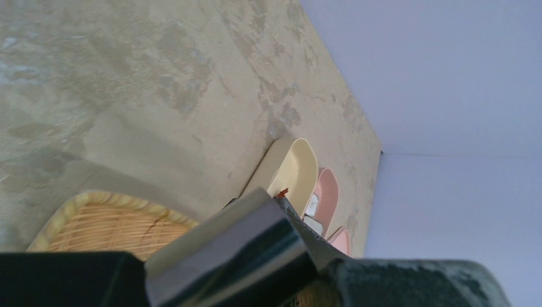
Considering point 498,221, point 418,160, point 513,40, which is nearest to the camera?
point 513,40

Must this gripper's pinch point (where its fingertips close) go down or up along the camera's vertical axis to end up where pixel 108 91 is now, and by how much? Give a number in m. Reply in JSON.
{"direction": "up", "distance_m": 0.080}

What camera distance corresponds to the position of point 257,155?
1.323ft

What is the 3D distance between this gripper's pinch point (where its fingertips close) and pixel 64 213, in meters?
0.137

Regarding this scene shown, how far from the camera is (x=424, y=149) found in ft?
2.885

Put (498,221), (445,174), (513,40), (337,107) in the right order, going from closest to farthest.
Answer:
1. (513,40)
2. (337,107)
3. (498,221)
4. (445,174)

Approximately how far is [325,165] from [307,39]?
251 millimetres

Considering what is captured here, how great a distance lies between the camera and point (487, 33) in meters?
0.448

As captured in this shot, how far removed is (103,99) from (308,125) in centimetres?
35.6

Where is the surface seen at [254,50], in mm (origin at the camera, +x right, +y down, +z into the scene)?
(-30, -148, 386)

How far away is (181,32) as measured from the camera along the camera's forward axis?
292mm

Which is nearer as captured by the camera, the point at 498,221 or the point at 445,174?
the point at 498,221

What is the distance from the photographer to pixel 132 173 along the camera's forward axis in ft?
0.842

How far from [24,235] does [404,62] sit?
623 millimetres

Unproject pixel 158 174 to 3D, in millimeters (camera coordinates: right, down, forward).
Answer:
(-119, 19, 277)

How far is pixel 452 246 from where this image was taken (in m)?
0.763

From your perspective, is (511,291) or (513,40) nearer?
(513,40)

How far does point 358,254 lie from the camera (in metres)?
0.780

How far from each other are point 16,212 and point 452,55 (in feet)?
2.115

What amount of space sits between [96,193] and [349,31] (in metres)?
0.493

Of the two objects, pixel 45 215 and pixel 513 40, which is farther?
pixel 513 40

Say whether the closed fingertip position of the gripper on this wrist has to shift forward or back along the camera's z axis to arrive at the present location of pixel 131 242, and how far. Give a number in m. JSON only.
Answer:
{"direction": "forward", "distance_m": 0.092}

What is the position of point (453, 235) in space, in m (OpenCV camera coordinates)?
(0.506, 0.225, 0.773)

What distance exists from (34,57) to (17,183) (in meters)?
0.090

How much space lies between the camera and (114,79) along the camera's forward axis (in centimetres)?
24.0

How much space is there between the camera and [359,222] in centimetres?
78.2

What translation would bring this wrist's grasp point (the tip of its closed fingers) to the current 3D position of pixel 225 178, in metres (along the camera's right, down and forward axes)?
(-0.056, 0.005, 0.204)
